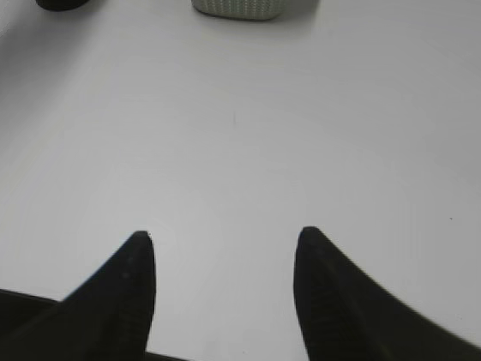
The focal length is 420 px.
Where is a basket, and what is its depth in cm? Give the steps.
Pixel: (252, 2)
Opposite edges: (192, 2), (285, 2)
Size in the image = 285 - 192 = 93 px
Actual size: about 11.2 cm
Distance from the camera = focal length * actual size / size in the image = 420 * 11.2 / 93 = 50.6 cm
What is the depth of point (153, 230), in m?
0.369
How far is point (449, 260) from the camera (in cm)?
35.3
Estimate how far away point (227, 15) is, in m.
0.513
